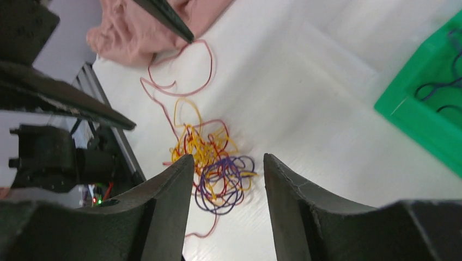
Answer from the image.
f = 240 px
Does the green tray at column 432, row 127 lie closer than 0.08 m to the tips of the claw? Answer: No.
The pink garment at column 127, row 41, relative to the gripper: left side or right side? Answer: left
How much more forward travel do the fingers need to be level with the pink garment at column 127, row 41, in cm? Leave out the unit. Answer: 31.4
